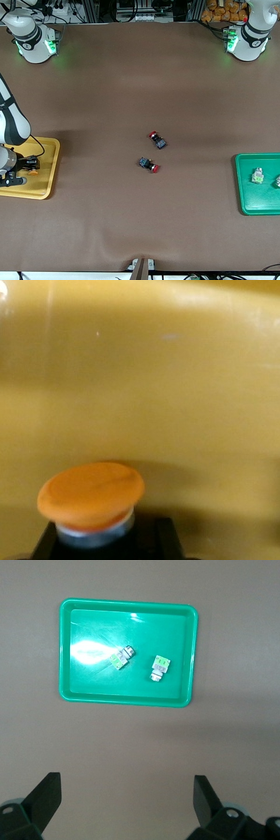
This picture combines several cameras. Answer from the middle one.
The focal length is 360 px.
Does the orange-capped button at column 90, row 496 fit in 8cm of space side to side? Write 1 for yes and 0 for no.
1

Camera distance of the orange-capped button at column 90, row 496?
12.7cm.

